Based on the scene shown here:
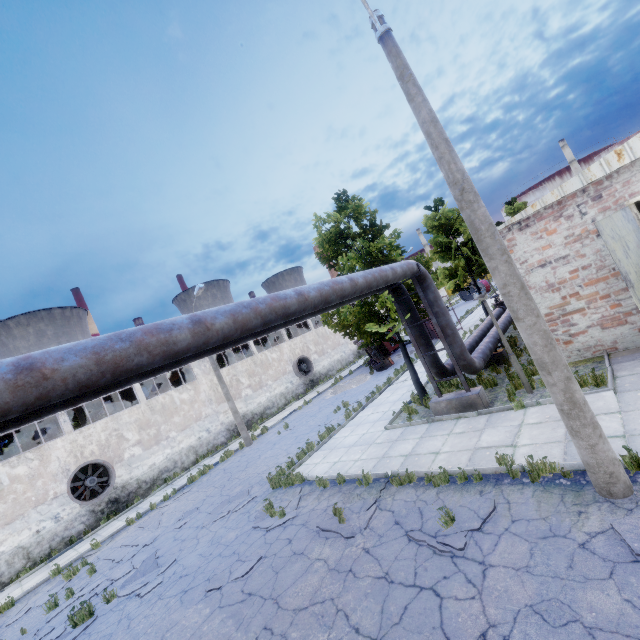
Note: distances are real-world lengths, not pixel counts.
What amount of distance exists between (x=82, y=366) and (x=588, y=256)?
1267 centimetres

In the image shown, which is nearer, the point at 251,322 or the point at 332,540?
the point at 251,322

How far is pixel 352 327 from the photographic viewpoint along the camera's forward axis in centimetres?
1308

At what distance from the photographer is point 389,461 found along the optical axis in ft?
31.7

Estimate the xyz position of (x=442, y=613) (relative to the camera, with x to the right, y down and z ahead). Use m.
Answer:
(1.73, 4.14, 4.51)

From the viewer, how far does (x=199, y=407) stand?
23.5 m

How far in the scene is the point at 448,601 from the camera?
4641 millimetres

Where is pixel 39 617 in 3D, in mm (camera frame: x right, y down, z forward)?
(-8868, 9406, 10117)

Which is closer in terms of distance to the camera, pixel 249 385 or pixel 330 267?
pixel 330 267

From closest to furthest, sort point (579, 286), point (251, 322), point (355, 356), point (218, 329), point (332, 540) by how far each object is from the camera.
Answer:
point (218, 329) → point (251, 322) → point (332, 540) → point (579, 286) → point (355, 356)

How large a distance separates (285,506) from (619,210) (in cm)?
1241

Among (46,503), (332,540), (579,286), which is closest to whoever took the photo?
(332,540)

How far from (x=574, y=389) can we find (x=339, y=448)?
9.14 m

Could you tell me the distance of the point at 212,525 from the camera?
1099cm

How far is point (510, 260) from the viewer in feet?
17.1

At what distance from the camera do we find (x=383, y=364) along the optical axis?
24000mm

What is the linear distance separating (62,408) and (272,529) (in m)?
6.96

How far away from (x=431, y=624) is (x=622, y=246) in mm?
9051

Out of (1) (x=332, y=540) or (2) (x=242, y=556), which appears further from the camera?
(2) (x=242, y=556)

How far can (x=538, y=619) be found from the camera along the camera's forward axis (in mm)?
3912

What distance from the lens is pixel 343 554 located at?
6.61 m

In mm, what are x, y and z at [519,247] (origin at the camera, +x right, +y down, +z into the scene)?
(6707, -2437, 10758)

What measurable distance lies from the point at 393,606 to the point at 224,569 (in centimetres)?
505
